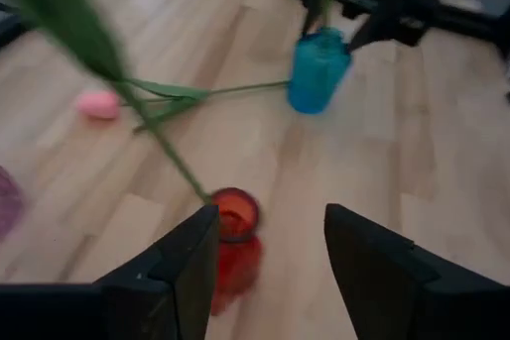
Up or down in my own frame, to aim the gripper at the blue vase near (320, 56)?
up
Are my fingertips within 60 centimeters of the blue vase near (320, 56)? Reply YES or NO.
YES
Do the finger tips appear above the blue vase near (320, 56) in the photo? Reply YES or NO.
NO
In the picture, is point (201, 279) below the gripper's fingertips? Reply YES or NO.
YES
